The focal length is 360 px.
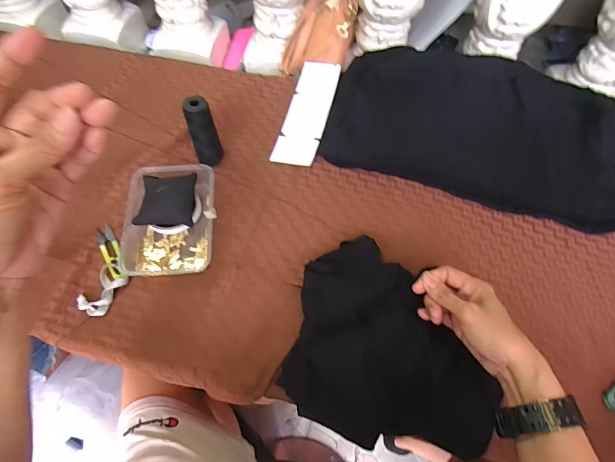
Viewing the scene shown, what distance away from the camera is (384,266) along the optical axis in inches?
19.16

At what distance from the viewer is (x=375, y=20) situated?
0.645m

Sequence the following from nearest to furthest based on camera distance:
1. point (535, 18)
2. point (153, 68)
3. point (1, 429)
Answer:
point (1, 429)
point (535, 18)
point (153, 68)

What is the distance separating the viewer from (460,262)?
20.70 inches

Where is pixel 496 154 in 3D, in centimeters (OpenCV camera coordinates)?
(30.9, -12.5, 59.2)

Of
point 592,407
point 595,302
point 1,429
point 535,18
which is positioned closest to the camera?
point 1,429

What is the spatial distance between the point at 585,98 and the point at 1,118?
0.794 m

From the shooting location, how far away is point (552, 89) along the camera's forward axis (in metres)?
0.638

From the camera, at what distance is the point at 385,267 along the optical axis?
486 millimetres

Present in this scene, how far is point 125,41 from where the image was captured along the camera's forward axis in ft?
2.641

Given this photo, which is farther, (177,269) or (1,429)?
(177,269)

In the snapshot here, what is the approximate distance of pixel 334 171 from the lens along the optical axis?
0.600 metres

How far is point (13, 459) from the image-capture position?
261 millimetres

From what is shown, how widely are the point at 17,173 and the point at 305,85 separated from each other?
1.793 ft

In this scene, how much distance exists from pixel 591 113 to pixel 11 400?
0.828 meters

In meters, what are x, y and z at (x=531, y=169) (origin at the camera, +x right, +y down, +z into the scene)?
(0.365, -0.100, 0.588)

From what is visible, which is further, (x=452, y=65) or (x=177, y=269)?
(x=452, y=65)

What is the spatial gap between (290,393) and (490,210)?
1.326 ft

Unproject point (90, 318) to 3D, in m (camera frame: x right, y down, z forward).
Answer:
(-0.283, 0.114, 0.471)

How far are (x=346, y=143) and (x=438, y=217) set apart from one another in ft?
0.625

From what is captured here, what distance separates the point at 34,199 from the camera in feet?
0.763

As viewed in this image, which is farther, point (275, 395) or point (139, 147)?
point (139, 147)

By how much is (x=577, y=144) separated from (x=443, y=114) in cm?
21.8
